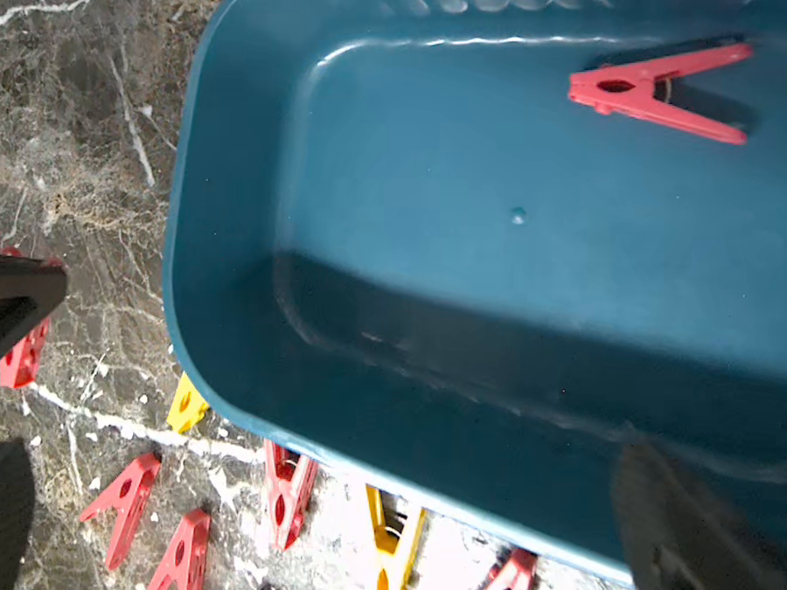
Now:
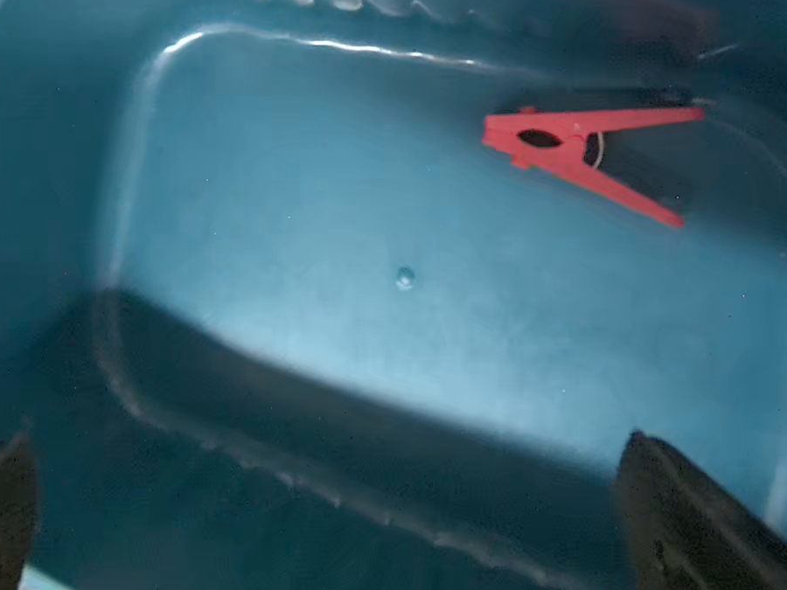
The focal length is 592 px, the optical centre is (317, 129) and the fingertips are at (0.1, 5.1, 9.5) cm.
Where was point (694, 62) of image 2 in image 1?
[738, 9]
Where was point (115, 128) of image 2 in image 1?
[285, 128]
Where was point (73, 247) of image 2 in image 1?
[258, 220]
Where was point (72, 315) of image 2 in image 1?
[259, 271]
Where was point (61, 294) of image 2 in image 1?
[250, 255]
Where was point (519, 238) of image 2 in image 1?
[608, 173]
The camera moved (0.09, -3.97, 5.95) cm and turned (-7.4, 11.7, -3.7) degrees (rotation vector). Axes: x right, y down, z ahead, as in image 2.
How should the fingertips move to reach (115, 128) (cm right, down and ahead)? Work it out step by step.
Match in image 1: (285, 128)
Lens distortion: small
Without the rotation = (285, 128) rotated by (7.4, -11.7, 3.7) degrees = (162, 43)
Shift in y = 43 − 128 = -85 px
Pixels from centre = 43 − 129 = -86 px
Depth = (focal length × move down − pixels from centre × move ahead) / shift = (592 × (-3.97) − (-86) × 5.95) / (-85) = (-2350.24 − (-511.7)) / (-85) = -1838.54 / (-85) = 21.6 cm
Right of the camera = (x − centre x) × depth / focal length = (115 − 317) × 21.6 / 592 = -7.4 cm
Down from the camera = (y − centre y) × depth / focal length = (128 − 129) × 21.6 / 592 = 0.0 cm
Offset = (right, down, depth) − fingertips = (-7.4, 0.0, 21.6) − (0.1, 5.1, 9.5) = (-7.5, -5.1, 12.1) cm
Would the fingertips close on that exact spot? no
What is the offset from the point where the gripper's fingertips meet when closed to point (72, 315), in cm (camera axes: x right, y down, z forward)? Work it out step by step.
Match in image 1: (259, 271)
Lens distortion: small
Without the rotation = (259, 271) rotated by (7.4, -11.7, 3.7) degrees = (128, 188)
Shift in y = 188 − 315 = -127 px
Pixels from centre = 188 − 129 = 59 px
Depth = (focal length × move down − pixels from centre × move ahead) / shift = (592 × (-3.97) − 59 × 5.95) / (-127) = (-2350.24 − 351.05) / (-127) = -2701.29 / (-127) = 21.3 cm
Right of the camera ≈ -8.9 cm
Down from the camera ≈ 6.2 cm
Offset = (right, down, depth) − fingertips = (-8.9, 6.2, 21.3) − (0.1, 5.1, 9.5) = (-9.0, 1.1, 11.8) cm
Would the fingertips close on that exact spot? no
